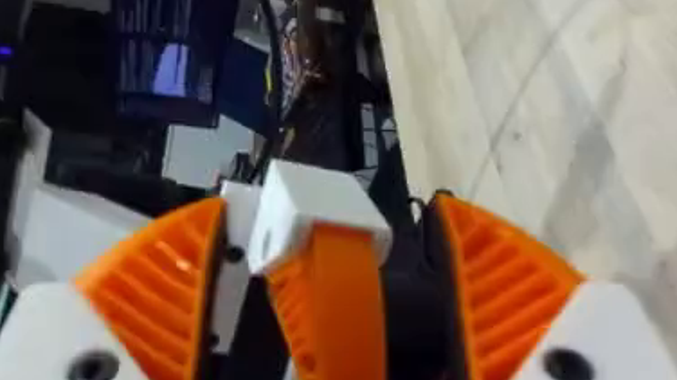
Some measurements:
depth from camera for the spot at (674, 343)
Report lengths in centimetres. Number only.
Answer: 28.0
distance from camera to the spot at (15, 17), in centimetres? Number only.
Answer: 23.8
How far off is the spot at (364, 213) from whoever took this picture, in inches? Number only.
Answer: 4.7
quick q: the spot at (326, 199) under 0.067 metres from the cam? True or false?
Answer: false
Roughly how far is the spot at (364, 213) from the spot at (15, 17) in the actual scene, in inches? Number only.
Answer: 7.3
